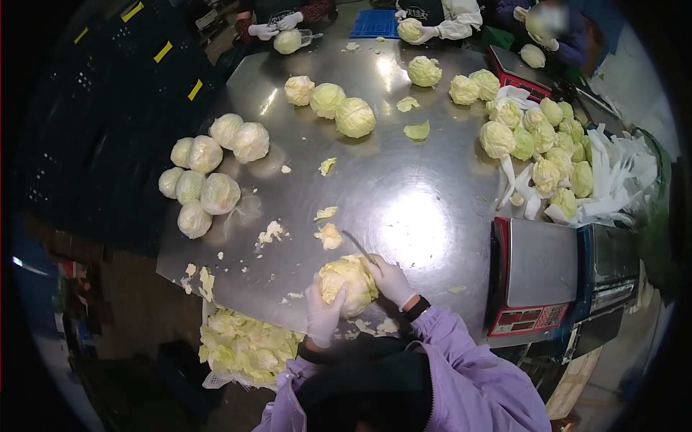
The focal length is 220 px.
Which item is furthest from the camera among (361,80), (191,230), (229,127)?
(361,80)

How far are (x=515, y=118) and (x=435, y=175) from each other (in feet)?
1.27

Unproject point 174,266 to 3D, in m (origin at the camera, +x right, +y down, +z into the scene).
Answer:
(-0.686, 0.210, 0.652)

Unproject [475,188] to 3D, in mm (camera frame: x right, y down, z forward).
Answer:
(383, -73, 589)

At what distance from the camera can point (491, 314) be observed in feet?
1.46

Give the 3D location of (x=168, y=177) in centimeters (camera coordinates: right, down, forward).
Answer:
(-70.3, -13.7, 64.2)

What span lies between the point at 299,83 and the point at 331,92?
0.522 feet

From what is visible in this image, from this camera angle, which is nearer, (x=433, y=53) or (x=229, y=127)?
(x=229, y=127)

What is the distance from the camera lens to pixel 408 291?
0.42m

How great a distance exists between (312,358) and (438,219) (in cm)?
46.6

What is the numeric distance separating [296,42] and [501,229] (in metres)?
1.14

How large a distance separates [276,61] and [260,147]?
629 millimetres

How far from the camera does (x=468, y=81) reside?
0.60 metres

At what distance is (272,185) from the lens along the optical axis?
0.69 m

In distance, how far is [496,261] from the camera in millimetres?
502

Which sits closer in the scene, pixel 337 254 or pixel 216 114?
pixel 337 254

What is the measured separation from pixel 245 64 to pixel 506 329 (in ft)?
5.47

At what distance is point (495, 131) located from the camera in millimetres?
514

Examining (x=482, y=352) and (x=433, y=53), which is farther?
(x=433, y=53)

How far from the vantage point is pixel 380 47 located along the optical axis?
852 millimetres

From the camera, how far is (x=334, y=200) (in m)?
0.64

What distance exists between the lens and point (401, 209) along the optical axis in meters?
0.60

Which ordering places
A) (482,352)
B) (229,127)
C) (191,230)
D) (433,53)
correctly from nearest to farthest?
(482,352) → (191,230) → (229,127) → (433,53)
